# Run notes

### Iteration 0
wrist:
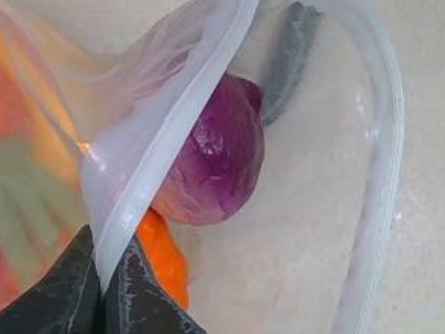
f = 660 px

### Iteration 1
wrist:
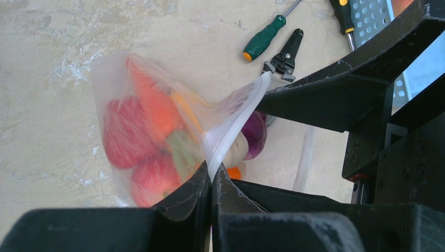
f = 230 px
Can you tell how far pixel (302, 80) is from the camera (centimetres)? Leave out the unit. 14.9
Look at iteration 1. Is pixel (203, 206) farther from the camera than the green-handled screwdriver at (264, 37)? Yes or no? No
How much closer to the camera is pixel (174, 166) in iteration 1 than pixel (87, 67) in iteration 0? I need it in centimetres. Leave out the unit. 6.9
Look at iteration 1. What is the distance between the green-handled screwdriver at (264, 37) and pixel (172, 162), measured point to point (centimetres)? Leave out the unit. 22.3
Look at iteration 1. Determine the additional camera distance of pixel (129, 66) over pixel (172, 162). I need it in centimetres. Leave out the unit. 7.1
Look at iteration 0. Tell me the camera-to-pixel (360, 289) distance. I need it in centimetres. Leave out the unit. 39.0
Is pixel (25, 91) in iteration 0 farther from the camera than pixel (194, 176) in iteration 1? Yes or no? Yes
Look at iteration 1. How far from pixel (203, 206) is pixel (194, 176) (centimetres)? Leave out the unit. 3.6
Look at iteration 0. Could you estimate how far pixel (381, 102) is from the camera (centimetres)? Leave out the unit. 38.1
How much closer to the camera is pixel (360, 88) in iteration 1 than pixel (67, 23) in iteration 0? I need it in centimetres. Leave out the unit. 20.2
